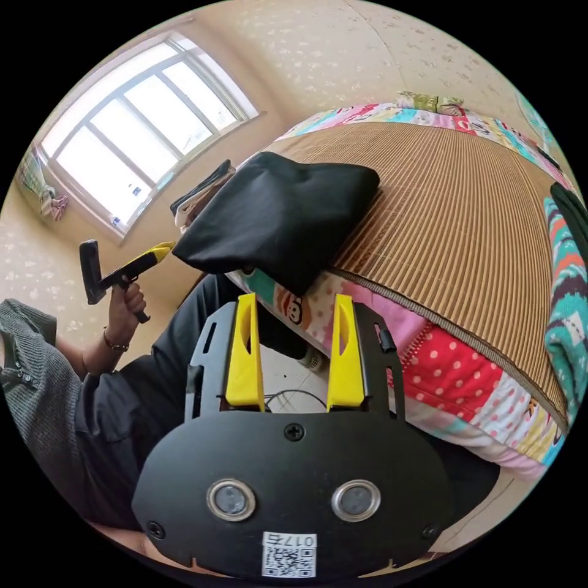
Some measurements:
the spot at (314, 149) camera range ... 51.9 cm
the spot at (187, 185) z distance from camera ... 110.3 cm
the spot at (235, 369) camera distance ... 6.9 cm
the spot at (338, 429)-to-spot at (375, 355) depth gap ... 3.0 cm
